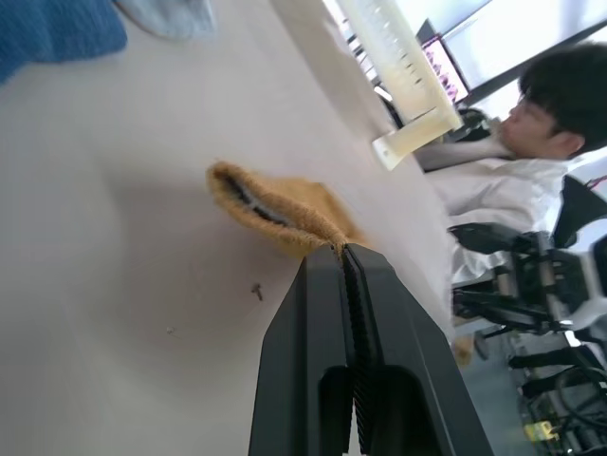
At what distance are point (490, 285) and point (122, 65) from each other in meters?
0.30

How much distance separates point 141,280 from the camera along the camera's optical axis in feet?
0.42

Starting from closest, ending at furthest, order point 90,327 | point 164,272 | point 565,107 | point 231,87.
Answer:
1. point 90,327
2. point 164,272
3. point 231,87
4. point 565,107

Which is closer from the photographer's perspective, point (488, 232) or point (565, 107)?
point (488, 232)

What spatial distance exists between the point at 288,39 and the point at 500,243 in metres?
0.30

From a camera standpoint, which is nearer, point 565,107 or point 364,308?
point 364,308

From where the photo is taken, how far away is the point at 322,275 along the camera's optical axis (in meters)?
0.08

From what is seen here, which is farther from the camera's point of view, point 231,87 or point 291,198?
point 231,87

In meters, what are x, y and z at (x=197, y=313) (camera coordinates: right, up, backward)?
(-0.040, -0.031, -0.141)

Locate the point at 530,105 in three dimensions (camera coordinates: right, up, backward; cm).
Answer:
(51.5, 28.3, -83.5)

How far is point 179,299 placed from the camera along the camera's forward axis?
0.14 m

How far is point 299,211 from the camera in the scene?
0.12m

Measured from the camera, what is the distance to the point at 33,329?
0.10 metres

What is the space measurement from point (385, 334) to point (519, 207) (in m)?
0.89

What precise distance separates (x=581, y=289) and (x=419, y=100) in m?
0.23

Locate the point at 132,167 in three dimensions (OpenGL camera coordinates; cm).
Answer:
(-6.8, 2.5, -14.8)

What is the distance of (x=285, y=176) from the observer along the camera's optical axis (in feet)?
0.82

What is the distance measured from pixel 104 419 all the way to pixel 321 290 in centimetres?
7.5

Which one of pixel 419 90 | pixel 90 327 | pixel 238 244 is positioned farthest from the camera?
pixel 419 90

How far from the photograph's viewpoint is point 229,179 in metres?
0.13

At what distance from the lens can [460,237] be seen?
0.31 m

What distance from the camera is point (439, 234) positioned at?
0.62m

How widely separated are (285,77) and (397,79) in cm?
13.3
